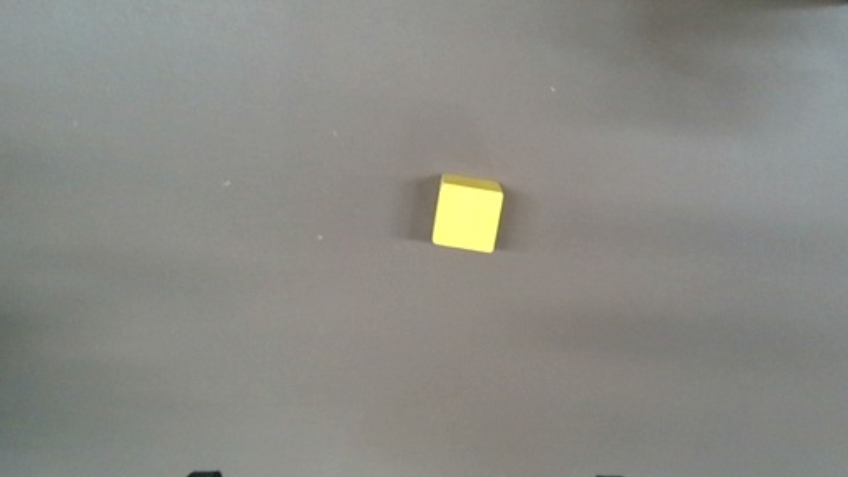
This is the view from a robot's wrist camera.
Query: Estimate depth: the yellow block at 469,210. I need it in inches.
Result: 19.5 inches
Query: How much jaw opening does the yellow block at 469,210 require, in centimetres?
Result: 5.0 centimetres
